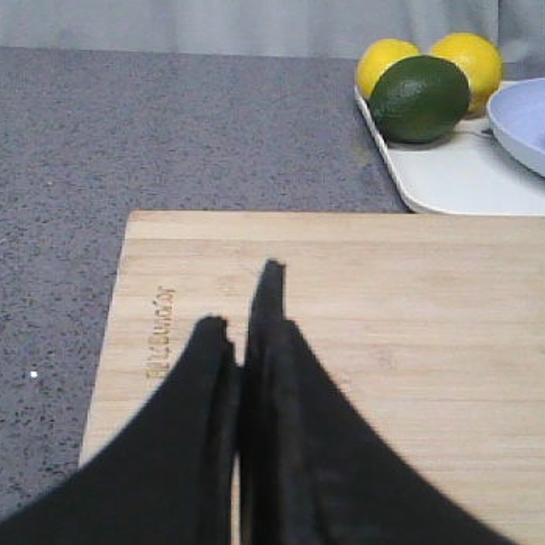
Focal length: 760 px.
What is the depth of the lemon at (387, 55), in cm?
65.0
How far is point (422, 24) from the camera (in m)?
0.81
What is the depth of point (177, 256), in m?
0.42
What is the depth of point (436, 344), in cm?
35.9
